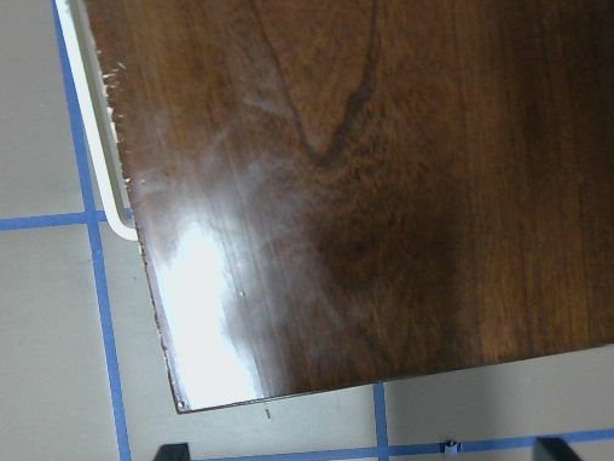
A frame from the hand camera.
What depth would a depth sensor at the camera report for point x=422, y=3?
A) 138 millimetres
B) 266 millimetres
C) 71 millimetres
B
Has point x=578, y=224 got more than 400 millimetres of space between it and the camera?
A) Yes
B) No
B
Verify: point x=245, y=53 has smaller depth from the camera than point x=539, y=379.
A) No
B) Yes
B
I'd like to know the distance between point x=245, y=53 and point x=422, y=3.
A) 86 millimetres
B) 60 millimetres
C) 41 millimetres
A
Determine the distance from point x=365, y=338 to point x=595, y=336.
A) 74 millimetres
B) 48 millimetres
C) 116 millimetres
C
